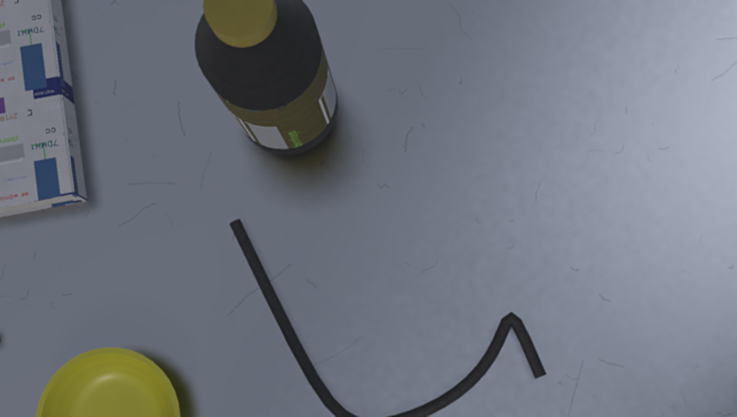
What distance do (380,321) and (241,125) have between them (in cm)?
13.1

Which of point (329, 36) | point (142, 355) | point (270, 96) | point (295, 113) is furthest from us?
point (329, 36)

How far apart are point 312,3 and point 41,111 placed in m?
0.166

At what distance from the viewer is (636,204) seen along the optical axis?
588 mm

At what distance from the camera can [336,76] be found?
2.002 feet

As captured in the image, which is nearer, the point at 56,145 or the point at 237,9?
the point at 237,9

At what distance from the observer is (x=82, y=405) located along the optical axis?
1.906 ft

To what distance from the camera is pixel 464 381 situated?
57.0cm

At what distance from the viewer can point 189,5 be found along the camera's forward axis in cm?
62.3

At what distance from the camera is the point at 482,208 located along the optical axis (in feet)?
1.942

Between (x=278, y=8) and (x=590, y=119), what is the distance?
210 millimetres

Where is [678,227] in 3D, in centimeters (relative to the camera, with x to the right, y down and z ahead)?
(17.1, 1.0, 58.4)

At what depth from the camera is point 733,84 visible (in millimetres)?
596

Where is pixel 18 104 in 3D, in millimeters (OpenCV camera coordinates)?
(-196, -58, 594)

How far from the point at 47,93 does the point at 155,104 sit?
0.060 metres

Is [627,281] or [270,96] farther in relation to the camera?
[627,281]

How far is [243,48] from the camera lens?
46.7 centimetres
